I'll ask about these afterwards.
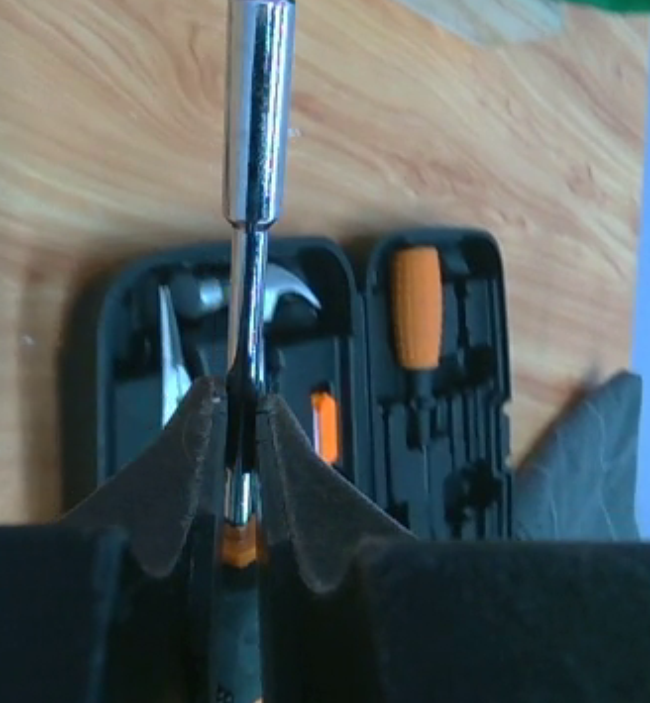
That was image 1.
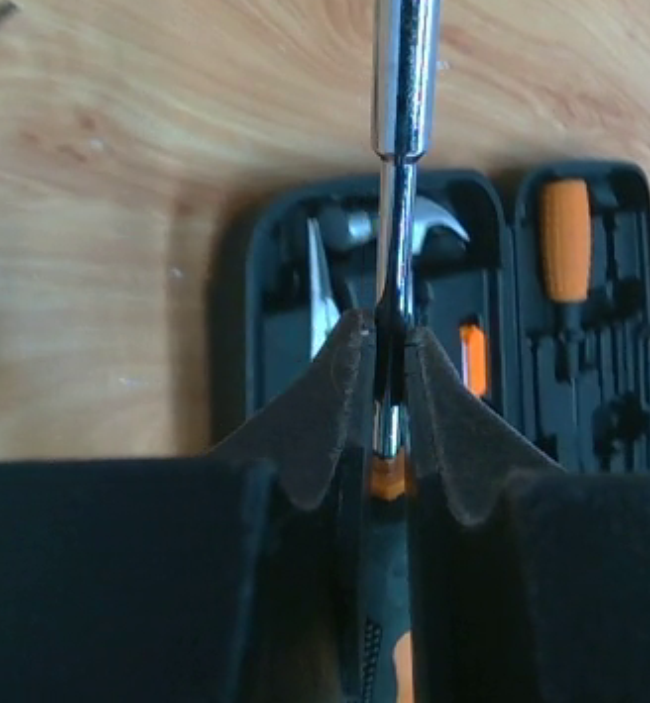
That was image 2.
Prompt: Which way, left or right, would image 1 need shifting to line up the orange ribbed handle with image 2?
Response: right

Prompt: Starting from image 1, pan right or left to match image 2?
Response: left

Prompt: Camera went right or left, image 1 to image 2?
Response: left

